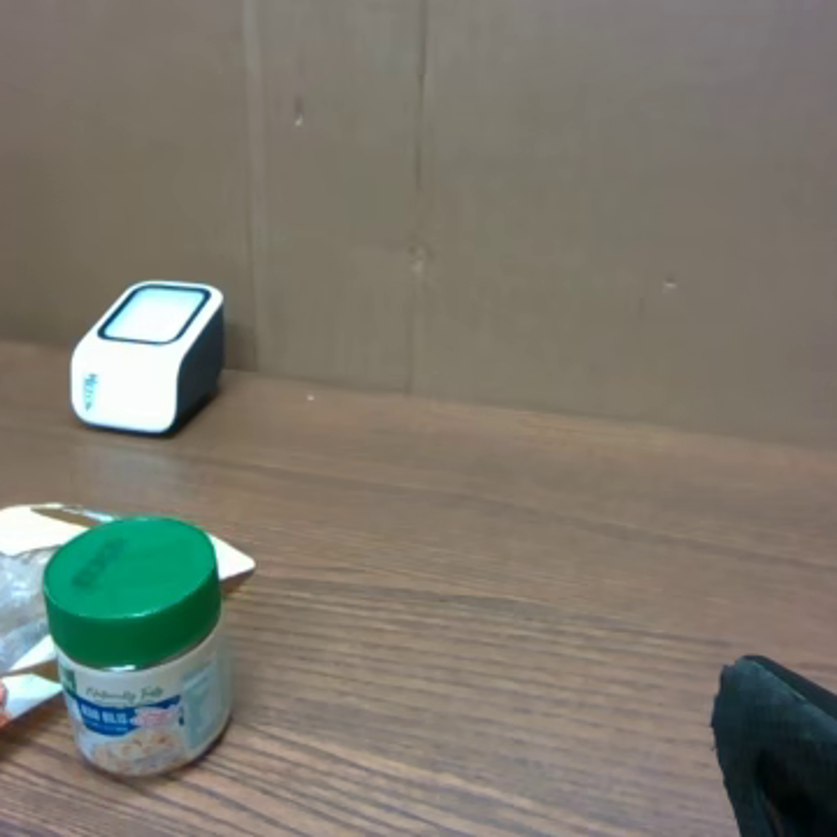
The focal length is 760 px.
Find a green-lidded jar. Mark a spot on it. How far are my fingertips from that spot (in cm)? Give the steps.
Where the fingertips would meet: pixel (356, 692), depth ~ 9.5 cm
Green-lidded jar: pixel (129, 577), depth ~ 28.5 cm
Forward = object depth - fingertip depth = 28.5 - 9.5 = 19.0 cm
Right of the fingertips ~ -8.6 cm
Down from the fingertips ~ 2.6 cm
Straight-line distance = sqrt(forward**2 + right**2 + down**2) = sqrt(19.0**2 + (-8.6)**2 + 2.6**2) = 21.0 cm
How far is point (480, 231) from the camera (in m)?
0.588
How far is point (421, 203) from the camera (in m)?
0.595
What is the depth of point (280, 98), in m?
0.600
